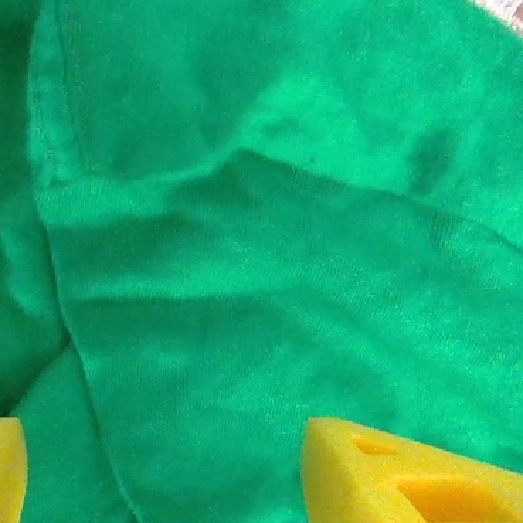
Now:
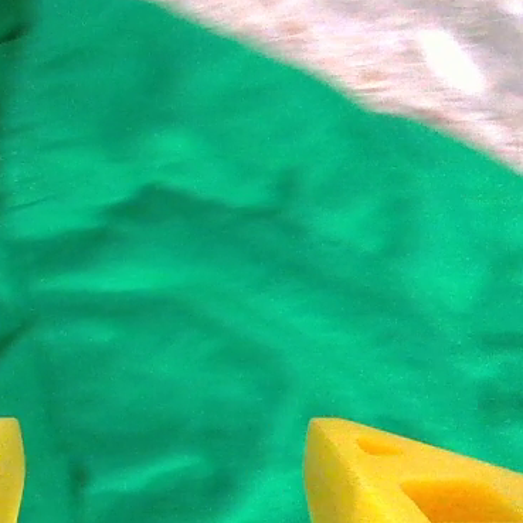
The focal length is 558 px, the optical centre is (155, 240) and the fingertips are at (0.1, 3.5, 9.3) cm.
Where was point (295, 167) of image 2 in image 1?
[443, 130]
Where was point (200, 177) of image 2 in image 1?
[309, 144]
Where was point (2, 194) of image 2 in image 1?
[34, 163]
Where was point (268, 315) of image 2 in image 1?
[387, 327]
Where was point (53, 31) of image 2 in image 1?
out of view
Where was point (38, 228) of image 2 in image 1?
[86, 213]
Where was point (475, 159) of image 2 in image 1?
out of view
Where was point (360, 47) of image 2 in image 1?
out of view
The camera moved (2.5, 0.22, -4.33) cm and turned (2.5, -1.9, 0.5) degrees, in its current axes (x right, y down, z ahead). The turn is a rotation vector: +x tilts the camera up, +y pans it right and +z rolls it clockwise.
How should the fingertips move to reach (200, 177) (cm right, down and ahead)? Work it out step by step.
Match in image 1: (309, 144)
Lens distortion: small
With the camera's turn undone = (309, 144) rotated by (-2.5, 1.9, -0.5) degrees = (327, 167)
Shift in x = 327 - 200 = 127 px
Pixels from centre = 327 - 155 = 172 px
Depth = (focal length * move right - pixels from centre * move ahead) / shift = (558 * 2.5 - 172 * (-4.33)) / 127 = (1395 - (-744.76)) / 127 = 2139.76 / 127 = 16.8 cm
Right of the camera = (x - centre x) * depth / focal length = (200 - 155) * 16.8 / 558 = 1.4 cm
Down from the camera = (y - centre y) * depth / focal length = (177 - 240) * 16.8 / 558 = -1.9 cm
Offset = (right, down, depth) - fingertips = (1.4, -1.9, 16.8) - (0.1, 3.5, 9.3) = (1.3, -5.4, 7.5) cm
Between the fingers? no
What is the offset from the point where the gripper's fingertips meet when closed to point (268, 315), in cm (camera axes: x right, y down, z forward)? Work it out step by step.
Match in image 1: (387, 327)
Lens distortion: small
With the camera's turn undone = (387, 327) rotated by (-2.5, 1.9, -0.5) degrees = (412, 351)
Shift in x = 412 - 268 = 144 px
Pixels from centre = 412 - 155 = 257 px
Depth = (focal length * move right - pixels from centre * move ahead) / shift = (558 * 2.5 - 257 * (-4.33)) / 144 = (1395 - (-1112.81)) / 144 = 2507.81 / 144 = 17.4 cm
Right of the camera = (x - centre x) * depth / focal length = (268 - 155) * 17.4 / 558 = 3.5 cm
Down from the camera = (y - centre y) * depth / focal length = (315 - 240) * 17.4 / 558 = 2.3 cm
Offset = (right, down, depth) - fingertips = (3.5, 2.3, 17.4) - (0.1, 3.5, 9.3) = (3.4, -1.2, 8.1) cm
Between the fingers? no
